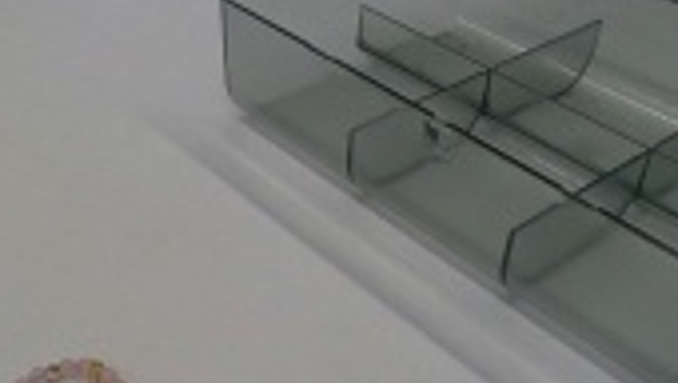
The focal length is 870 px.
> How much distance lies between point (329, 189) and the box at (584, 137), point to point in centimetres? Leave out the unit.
8.9
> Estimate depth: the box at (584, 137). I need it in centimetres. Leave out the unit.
30.0
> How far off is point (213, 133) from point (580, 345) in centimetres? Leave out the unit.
14.0
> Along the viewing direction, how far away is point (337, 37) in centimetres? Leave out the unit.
32.0
